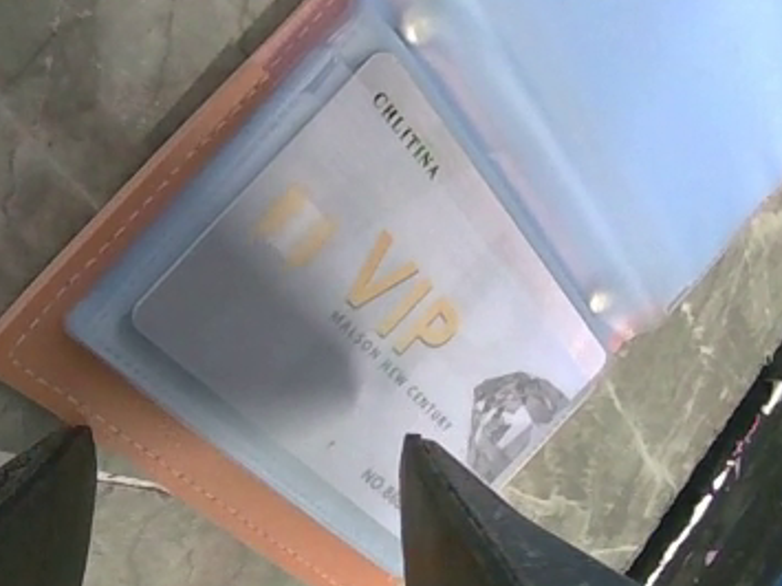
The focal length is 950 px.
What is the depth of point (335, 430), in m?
0.164
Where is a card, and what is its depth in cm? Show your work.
Location: (360, 309)
Opposite edges: (247, 422), (505, 213)
Size in the image = √((505 − 247)² + (422 − 213)²) = 332 px
Real size ≈ 5.5 cm
Distance = focal length × real size / size in the image = 950 × 5.5 / 332 = 15.7 cm
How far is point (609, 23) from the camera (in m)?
0.152
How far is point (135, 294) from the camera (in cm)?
13.7
